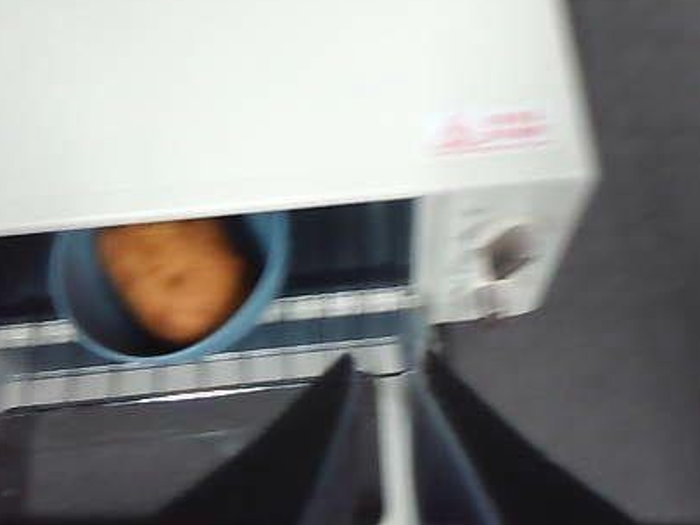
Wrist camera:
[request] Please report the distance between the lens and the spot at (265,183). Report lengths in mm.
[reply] The spot at (265,183) sits about 328 mm away.
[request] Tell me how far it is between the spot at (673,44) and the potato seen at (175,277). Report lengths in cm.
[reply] I get 43.2 cm.
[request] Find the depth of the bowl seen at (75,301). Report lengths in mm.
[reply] Somewhere near 392 mm.
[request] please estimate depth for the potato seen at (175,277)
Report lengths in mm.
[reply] It's about 387 mm away.
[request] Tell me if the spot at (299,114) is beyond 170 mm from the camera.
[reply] Yes
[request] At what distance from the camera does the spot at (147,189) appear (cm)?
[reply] Maybe 32.9 cm.
